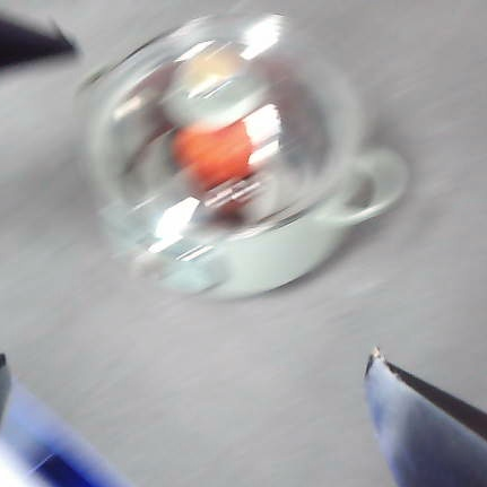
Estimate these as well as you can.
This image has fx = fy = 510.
How far sideways, vertically and forward or back is the lid from the tool tip? Roughly is fine. Reply in plain English.
Answer:
0.03 m right, 0.03 m up and 0.34 m forward in the hand's frame.
